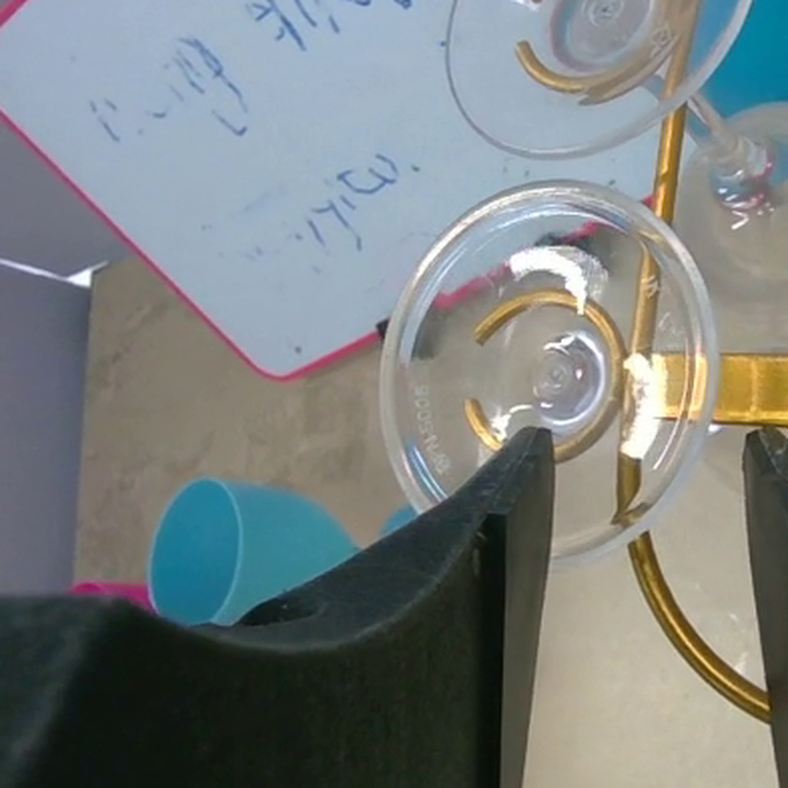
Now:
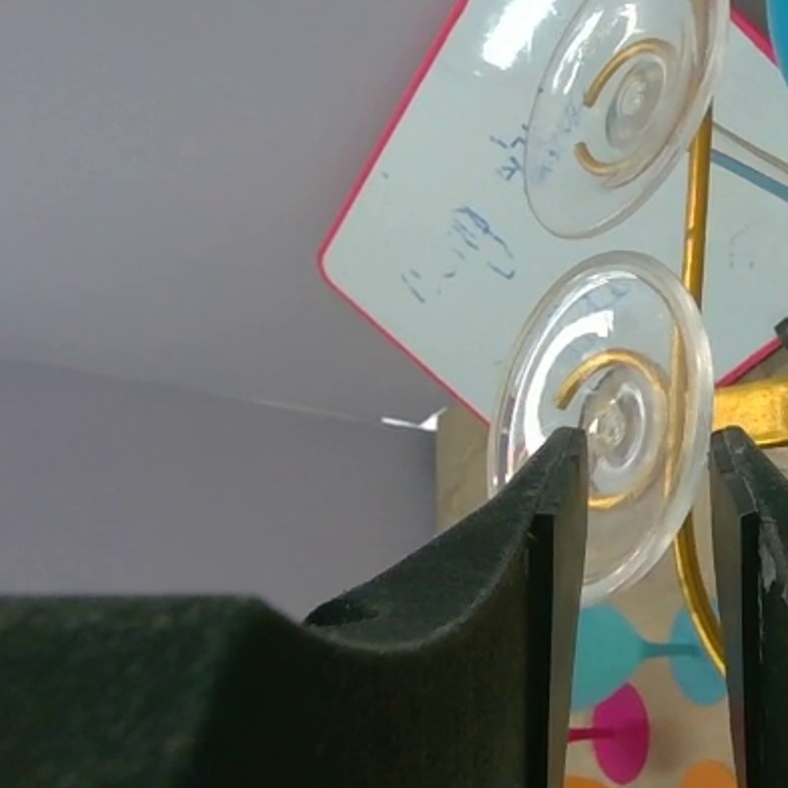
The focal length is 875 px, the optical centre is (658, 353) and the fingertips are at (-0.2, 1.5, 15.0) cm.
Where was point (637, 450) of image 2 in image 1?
[590, 406]
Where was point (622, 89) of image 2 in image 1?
out of view
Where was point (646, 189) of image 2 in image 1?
[635, 125]
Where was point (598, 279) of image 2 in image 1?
[555, 209]
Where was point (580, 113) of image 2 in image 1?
[515, 1]
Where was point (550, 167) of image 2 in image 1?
[451, 52]
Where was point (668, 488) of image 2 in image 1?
[653, 465]
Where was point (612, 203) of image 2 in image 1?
[575, 126]
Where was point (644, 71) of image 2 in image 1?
out of view
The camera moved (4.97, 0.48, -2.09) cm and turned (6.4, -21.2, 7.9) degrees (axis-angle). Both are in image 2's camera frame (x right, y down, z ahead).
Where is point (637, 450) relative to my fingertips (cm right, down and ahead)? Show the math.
Same point in image 1: (590, 406)
Lens distortion: small
Without the rotation = (590, 406) rotated by (-6.4, 21.2, -7.9) degrees = (938, 496)
Parallax in x = 938 - 637 = 301 px
Pixels from centre = 938 - 658 = 280 px
Depth = (focal length * move right - pixels from centre * move ahead) / parallax = (875 * 4.97 - 280 * (-2.09)) / 301 = (4348.75 - (-585.2)) / 301 = 4933.95 / 301 = 16.4 cm
Right of the camera = (x - centre x) * depth / focal length = (637 - 658) * 16.4 / 875 = -0.4 cm
Down from the camera = (y - centre y) * depth / focal length = (450 - 353) * 16.4 / 875 = 1.8 cm
Offset = (right, down, depth) - fingertips = (-0.4, 1.8, 16.4) - (-0.2, 1.5, 15.0) = (-0.2, 0.3, 1.4) cm
If I closed now, would that point be between the fingertips? maybe
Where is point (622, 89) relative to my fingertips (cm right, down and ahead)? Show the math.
Same point in image 1: out of view, so can't triangulate
Depth ~ 18.9 cm
Right of the camera = (x - centre x) * depth / focal length = (622 - 658) * 18.9 / 875 = -0.8 cm
Down from the camera = (y - centre y) * depth / focal length = (89 - 353) * 18.9 / 875 = -5.7 cm
Offset = (right, down, depth) - fingertips = (-0.8, -5.7, 18.9) - (-0.2, 1.5, 15.0) = (-0.6, -7.2, 3.9) cm
If I closed now, would that point be between the fingertips? no
